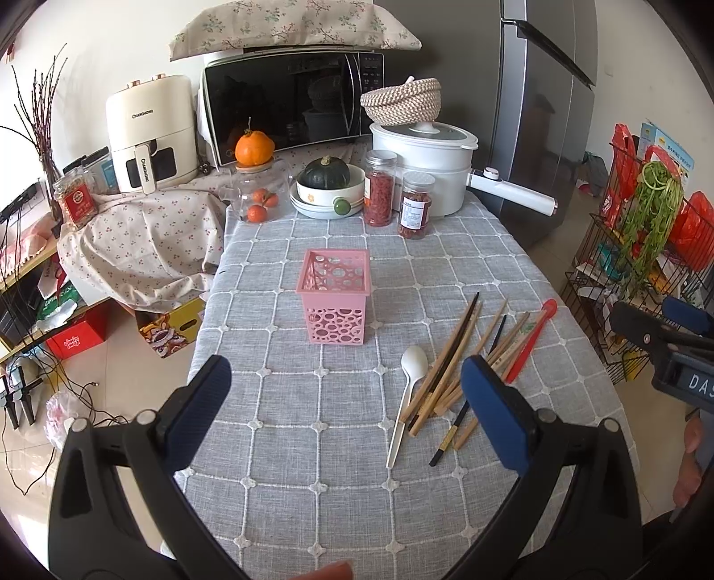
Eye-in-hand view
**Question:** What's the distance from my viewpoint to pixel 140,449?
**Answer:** 4.8 cm.

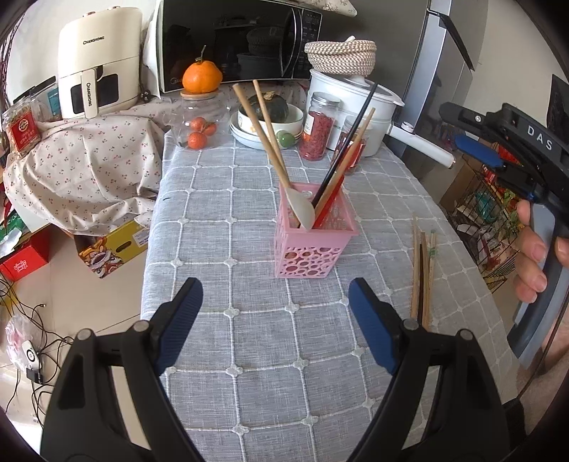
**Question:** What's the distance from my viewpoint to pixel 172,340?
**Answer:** 7.0 cm.

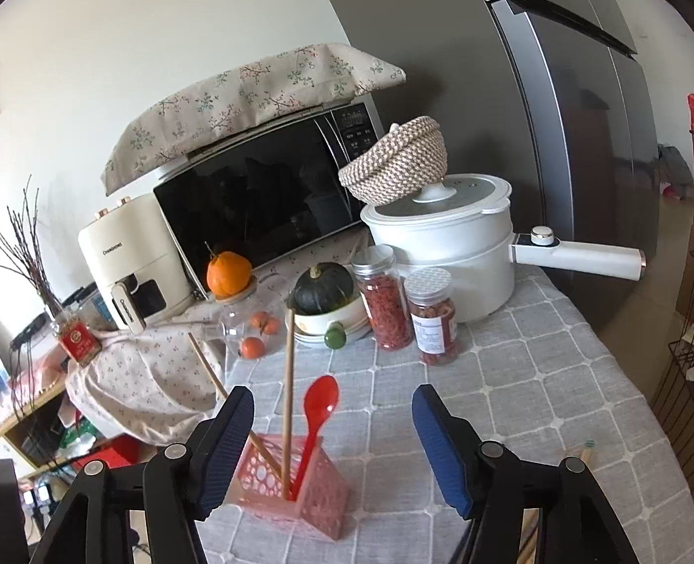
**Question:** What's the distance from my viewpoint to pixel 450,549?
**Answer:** 17.5 cm.

